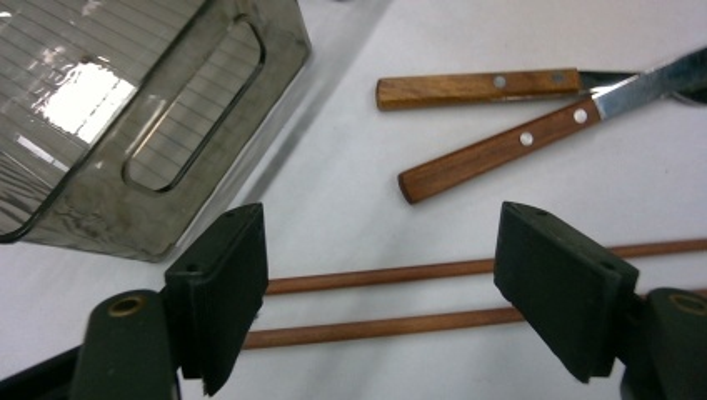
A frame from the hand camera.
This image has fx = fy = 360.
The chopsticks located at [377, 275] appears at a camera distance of 16.9 cm.
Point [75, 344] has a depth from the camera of 17.7 cm.
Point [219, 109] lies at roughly 20.5 cm from the camera.
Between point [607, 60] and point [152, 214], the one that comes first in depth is point [152, 214].
